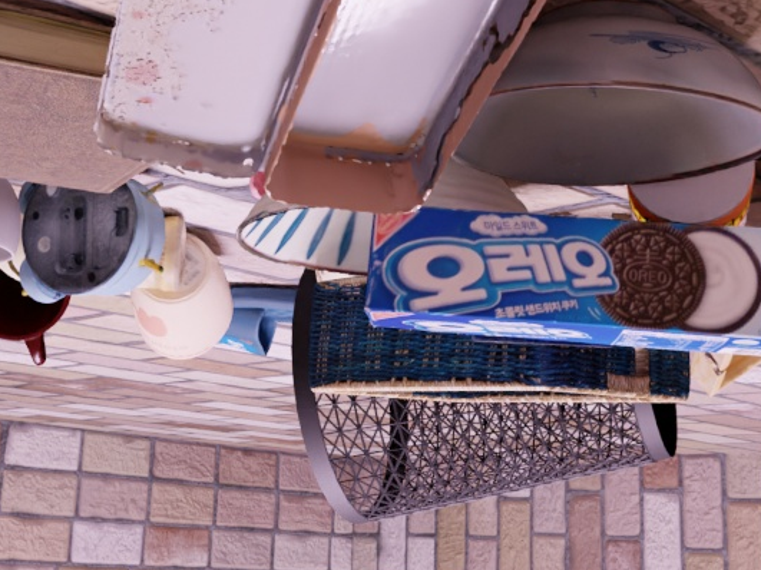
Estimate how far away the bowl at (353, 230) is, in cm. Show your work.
Endpoints: (245, 249), (515, 195)
Physical size ≈ 15.8 cm
Apparent size = √((515 − 245)² + (249 − 195)²) = 275 px
Focal length ≈ 1320 px
Distance = focal length × physical size ÷ apparent size = 1320 × 15.8 ÷ 275 = 75.8 cm
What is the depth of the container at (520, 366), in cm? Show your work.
Endpoints: (307, 335), (688, 363)
Physical size ≈ 23.0 cm
Apparent size = √((688 − 307)² + (363 − 335)²) = 382 px
Distance = focal length × physical size ÷ apparent size = 1320 × 23.0 ÷ 382 = 79.5 cm
